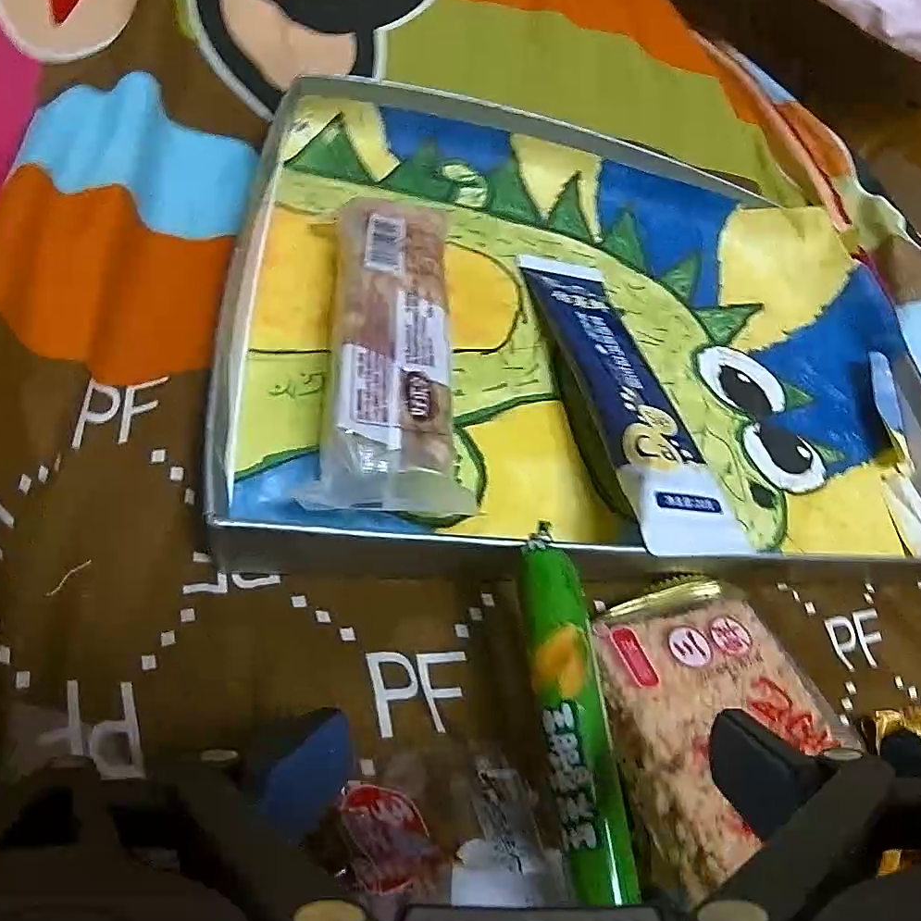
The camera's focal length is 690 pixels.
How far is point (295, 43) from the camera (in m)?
0.262
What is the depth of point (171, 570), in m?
0.176
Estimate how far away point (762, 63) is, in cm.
58.9
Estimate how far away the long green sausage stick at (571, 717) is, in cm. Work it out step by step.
Physical size ≈ 1.6 cm
Edges: (540, 723), (604, 711)
Size in the image = sqrt((604 - 540)^2 + (723 - 711)^2) = 65 px
Depth = focal length * physical size / size in the image = 690 * 1.6 / 65 = 17.0 cm
